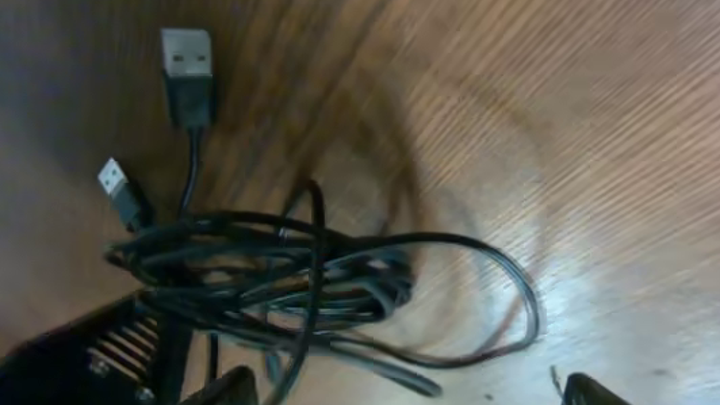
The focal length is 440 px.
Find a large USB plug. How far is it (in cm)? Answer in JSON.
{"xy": [187, 54], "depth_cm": 13.5}
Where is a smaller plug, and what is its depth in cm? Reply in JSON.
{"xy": [117, 178], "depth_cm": 18.9}
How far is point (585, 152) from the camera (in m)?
0.123
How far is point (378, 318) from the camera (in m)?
0.192
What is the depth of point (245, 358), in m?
0.293
